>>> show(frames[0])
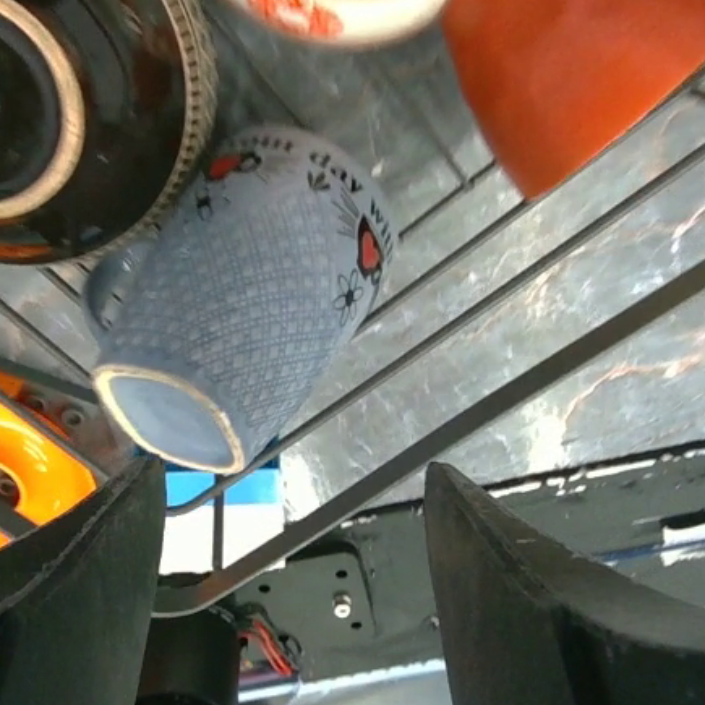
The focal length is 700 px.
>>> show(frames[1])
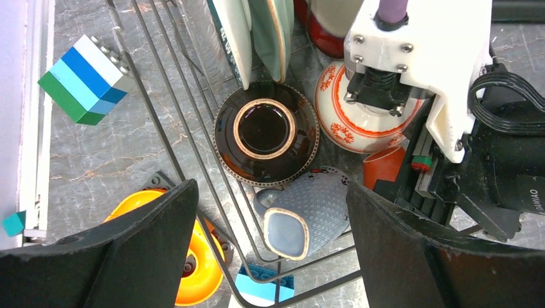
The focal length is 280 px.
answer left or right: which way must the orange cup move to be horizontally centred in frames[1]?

left

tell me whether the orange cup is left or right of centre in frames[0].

right

